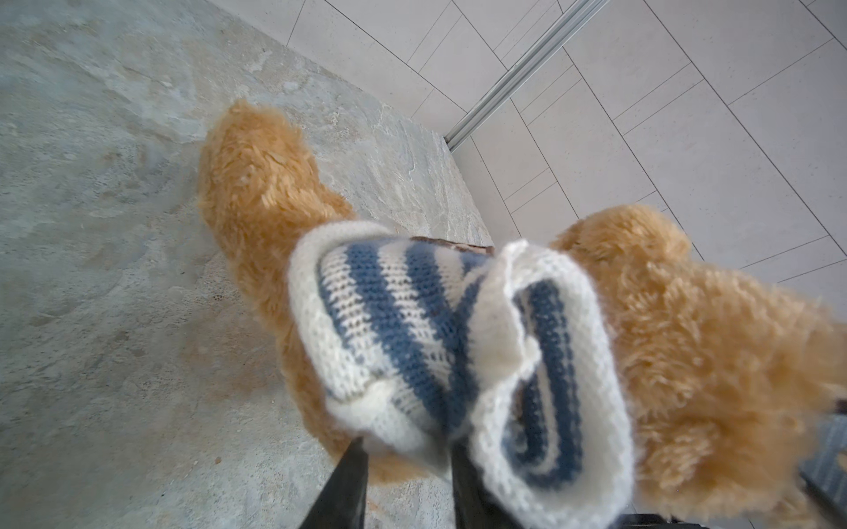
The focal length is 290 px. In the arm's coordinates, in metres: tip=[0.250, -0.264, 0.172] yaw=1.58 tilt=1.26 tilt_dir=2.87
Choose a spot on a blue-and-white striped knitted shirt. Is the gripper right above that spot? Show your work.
Blue-and-white striped knitted shirt: pixel (413, 329)
Spot straight below the gripper: (405, 452)
Gap right in the image ≈ -0.023 m (measured parallel to the ground, though from here the point appears right of the landing spot)
Gap up in the image ≈ 0.019 m
Image right, in the arm's axes = (cos(yaw), sin(yaw)) = (cos(1.58), sin(1.58)) = (-0.009, 1.000)
Image up, in the arm's axes = (-sin(yaw), cos(yaw)) = (-1.000, -0.009)
Move = gap right × image right + gap up × image up = -0.023 × (-0.009, 1.000) + 0.019 × (-1.000, -0.009) = (-0.019, -0.023) m
Goal = tip + move = (0.250, -0.264) + (-0.019, -0.023) = (0.231, -0.287) m
Length of the move = √((-0.019)² + (-0.023)²) = 0.030 m
Lined up (within 0.02 m)? 0.030 ≥ 0.02, so no
